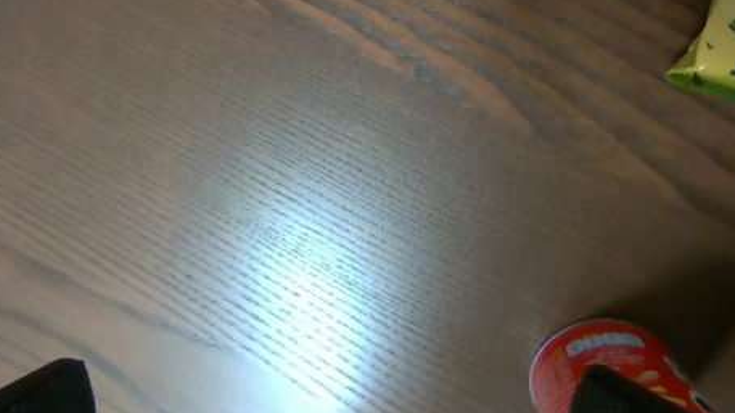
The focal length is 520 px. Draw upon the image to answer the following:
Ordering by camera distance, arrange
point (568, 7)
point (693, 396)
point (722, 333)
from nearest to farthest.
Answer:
1. point (693, 396)
2. point (568, 7)
3. point (722, 333)

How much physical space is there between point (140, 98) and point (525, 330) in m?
0.231

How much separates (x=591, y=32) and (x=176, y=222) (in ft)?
0.735

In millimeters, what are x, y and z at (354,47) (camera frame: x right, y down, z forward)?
(-7, -75, 245)

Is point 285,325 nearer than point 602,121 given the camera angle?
No

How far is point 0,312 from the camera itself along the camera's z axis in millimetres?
320

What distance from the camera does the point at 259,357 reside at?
0.295 metres

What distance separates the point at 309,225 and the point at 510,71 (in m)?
0.122

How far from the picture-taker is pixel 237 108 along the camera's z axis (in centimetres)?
26.1

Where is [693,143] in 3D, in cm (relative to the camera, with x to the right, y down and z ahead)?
(13.9, -2.7, 23.3)

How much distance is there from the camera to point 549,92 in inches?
9.31

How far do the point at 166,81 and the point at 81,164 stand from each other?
0.243ft

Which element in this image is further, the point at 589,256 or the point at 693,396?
the point at 589,256

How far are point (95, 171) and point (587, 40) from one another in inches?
10.16

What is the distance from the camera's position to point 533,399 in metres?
0.274

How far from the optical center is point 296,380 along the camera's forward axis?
0.295 meters

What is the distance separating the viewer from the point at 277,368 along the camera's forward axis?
295 mm

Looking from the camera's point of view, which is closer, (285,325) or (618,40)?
(618,40)

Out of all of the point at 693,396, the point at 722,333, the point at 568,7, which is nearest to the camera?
the point at 693,396

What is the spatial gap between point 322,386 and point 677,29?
24.2cm

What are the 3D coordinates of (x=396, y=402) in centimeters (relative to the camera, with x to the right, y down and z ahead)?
(1.5, 10.7, 28.7)

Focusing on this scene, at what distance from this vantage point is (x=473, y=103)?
0.243m

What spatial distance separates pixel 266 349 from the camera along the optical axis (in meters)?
0.293
